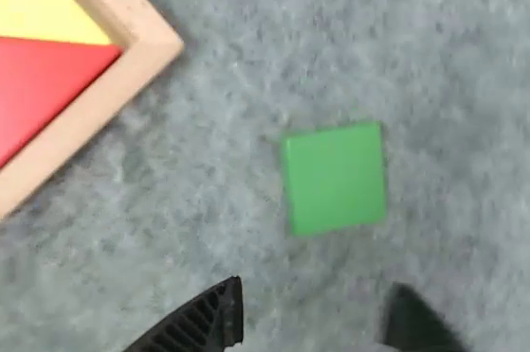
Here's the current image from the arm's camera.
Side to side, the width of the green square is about 3.8 cm.
